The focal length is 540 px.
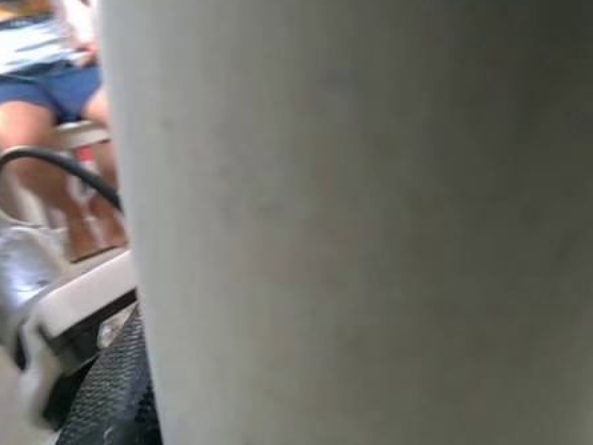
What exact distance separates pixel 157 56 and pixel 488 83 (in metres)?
0.028

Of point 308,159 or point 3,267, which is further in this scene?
point 3,267

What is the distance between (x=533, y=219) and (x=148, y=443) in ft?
0.161

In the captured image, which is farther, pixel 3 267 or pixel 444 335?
pixel 3 267

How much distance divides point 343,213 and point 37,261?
258mm

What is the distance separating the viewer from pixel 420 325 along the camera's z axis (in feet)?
0.161

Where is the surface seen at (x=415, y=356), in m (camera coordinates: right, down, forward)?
(0.011, 0.012, 0.050)

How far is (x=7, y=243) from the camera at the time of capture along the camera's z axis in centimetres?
27.3

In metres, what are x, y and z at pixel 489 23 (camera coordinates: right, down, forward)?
(0.014, -0.014, 0.038)

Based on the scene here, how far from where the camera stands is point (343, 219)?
0.046 metres

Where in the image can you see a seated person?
[8, 25]

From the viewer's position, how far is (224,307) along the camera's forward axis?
53mm

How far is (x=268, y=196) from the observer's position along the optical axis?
1.84 inches

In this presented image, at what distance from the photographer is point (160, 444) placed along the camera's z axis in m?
0.065

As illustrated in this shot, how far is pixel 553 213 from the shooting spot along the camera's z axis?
4.5 centimetres

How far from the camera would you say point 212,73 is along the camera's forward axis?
44 mm
